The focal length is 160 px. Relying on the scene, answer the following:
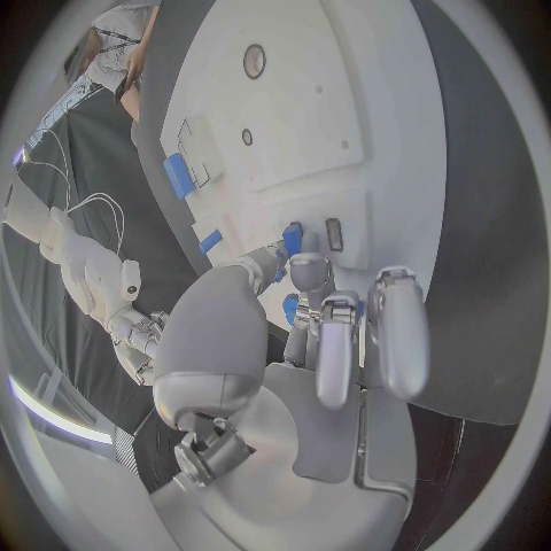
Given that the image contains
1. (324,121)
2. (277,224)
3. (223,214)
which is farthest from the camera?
(223,214)

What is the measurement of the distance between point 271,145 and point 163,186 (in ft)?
1.402

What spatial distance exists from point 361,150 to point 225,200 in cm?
17.2

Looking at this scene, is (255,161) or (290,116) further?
(255,161)

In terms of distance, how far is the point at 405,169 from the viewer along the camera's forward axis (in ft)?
0.205

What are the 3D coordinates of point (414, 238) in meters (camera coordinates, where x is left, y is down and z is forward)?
(-0.092, -0.021, 0.078)

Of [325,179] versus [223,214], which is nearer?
[325,179]

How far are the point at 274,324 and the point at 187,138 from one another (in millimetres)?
312

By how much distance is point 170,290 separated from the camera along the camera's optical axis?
0.996 m

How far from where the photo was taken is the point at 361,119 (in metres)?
0.064

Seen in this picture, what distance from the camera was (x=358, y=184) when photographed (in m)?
0.087

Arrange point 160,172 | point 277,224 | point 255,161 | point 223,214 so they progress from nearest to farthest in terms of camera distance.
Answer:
point 255,161, point 277,224, point 223,214, point 160,172

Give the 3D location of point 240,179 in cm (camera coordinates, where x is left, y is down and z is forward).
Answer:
(4.0, -8.6, 15.3)

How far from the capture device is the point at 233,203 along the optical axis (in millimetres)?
185

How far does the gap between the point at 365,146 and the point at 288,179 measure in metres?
0.060

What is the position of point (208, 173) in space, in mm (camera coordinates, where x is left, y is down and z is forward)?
(79, -96, 152)

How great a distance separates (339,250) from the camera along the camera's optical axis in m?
0.119

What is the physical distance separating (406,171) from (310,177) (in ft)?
0.221

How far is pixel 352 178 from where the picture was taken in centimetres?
8.7

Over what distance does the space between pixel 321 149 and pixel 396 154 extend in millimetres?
46

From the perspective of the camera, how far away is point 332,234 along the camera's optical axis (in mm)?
115

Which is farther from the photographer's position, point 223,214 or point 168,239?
point 168,239

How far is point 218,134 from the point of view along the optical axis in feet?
0.440
